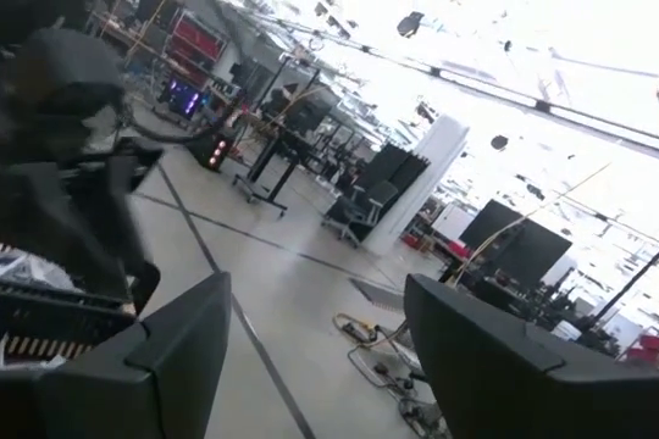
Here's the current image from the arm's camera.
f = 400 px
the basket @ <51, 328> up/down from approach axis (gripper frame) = Down: 13.8 cm
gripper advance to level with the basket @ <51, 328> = 17.1 cm
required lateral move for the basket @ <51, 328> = Left
